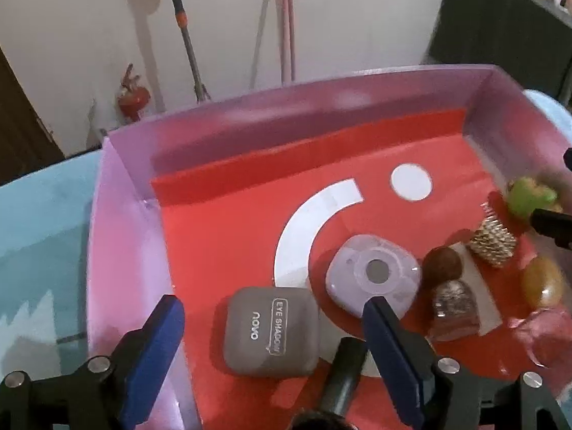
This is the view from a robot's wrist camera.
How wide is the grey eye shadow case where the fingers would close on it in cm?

4.7 centimeters, roughly.

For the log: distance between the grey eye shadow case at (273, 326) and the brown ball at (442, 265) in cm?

10.2 centimeters or so.

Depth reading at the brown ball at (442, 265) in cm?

Roughly 16.1 centimeters from the viewpoint.

